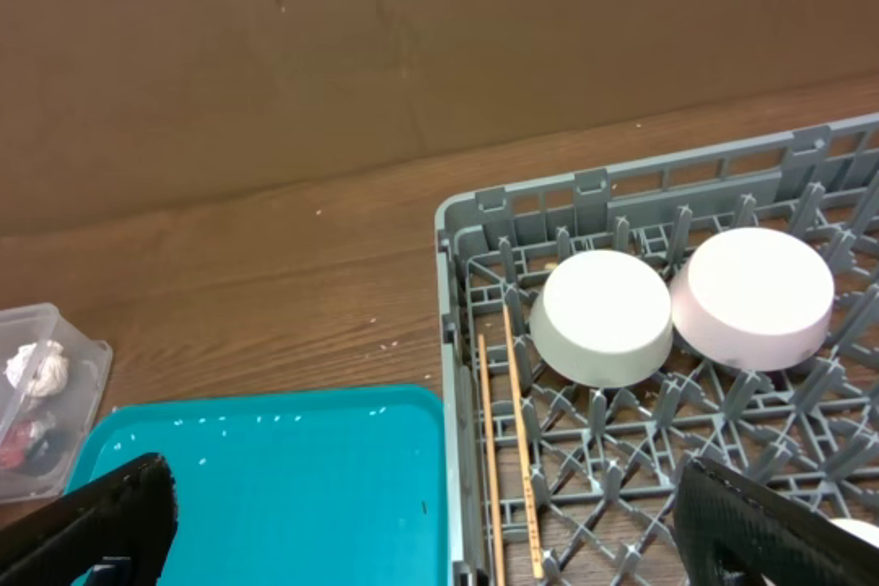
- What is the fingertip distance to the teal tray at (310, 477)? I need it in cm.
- 44 centimetres
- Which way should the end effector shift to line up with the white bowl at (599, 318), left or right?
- Right
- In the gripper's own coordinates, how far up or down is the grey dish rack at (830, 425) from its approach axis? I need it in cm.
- Down 19 centimetres
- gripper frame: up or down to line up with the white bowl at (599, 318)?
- Down
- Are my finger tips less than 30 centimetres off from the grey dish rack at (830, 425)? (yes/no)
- No
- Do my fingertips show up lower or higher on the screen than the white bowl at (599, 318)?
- Lower
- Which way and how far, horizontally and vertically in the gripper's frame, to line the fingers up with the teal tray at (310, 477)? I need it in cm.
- Left 11 centimetres and down 30 centimetres
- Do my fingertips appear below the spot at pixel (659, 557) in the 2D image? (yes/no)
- No
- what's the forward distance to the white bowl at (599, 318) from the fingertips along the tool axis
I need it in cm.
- 29 centimetres
